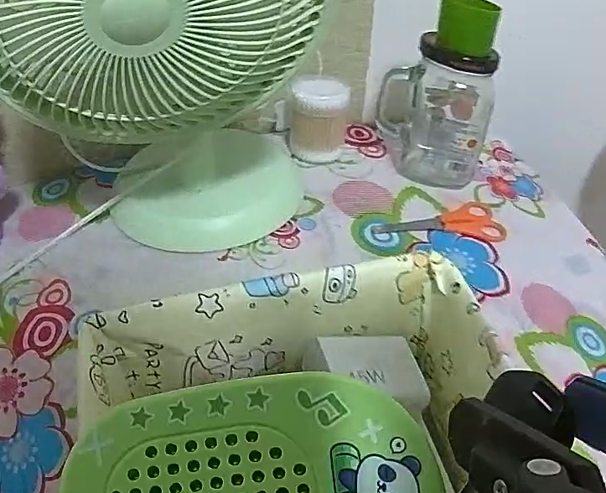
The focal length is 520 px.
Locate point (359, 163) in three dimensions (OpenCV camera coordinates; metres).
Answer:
(0.057, -0.085, 0.518)

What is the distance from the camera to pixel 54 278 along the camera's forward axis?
0.39m

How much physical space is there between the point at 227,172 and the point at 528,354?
0.29 metres

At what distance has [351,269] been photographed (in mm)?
262

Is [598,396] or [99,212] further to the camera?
[99,212]

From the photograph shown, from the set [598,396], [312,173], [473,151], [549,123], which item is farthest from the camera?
[549,123]

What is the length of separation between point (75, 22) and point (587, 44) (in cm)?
65.6

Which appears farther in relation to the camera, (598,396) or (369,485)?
(598,396)

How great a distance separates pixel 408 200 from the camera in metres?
0.48

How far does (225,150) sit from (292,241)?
0.12m

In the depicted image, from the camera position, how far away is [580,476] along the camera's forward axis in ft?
0.26

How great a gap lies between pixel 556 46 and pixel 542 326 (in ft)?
1.43

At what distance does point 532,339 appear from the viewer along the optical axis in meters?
0.36

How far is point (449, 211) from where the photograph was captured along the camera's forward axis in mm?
472

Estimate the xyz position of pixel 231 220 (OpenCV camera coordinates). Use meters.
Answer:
(-0.057, -0.022, 0.420)

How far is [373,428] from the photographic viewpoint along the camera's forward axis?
0.11 m

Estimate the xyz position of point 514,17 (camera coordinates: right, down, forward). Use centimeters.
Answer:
(25.8, -29.7, 55.6)

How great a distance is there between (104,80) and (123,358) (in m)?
0.15

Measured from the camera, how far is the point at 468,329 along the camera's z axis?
0.25 meters

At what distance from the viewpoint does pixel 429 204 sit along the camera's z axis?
47.5 cm

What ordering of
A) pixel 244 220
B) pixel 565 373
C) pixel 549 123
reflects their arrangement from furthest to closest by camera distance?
1. pixel 549 123
2. pixel 244 220
3. pixel 565 373

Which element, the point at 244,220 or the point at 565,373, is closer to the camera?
the point at 565,373

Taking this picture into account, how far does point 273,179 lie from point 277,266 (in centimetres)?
9.5
